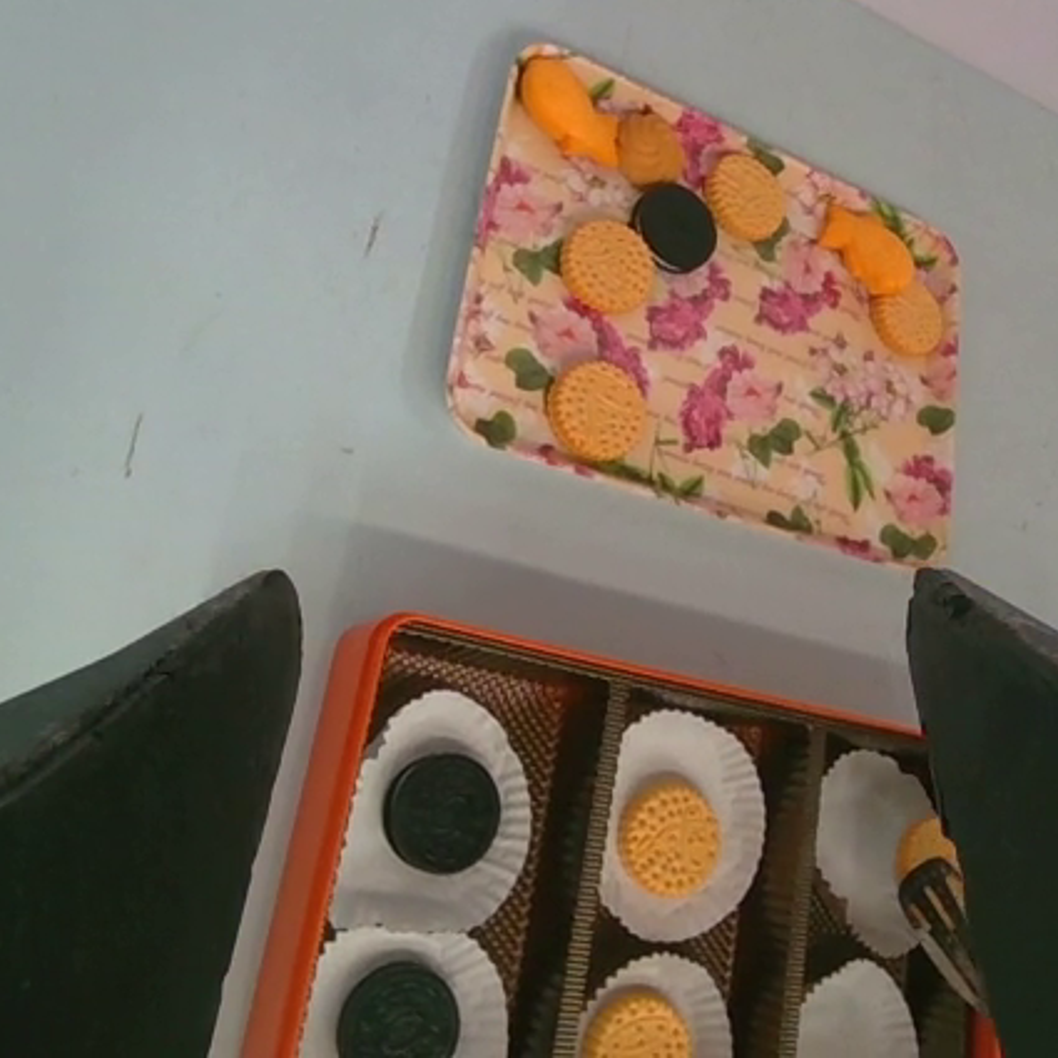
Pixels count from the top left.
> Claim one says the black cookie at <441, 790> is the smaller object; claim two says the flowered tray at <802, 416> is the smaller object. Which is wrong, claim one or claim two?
claim two
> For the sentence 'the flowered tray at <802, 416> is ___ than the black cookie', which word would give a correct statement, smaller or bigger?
bigger
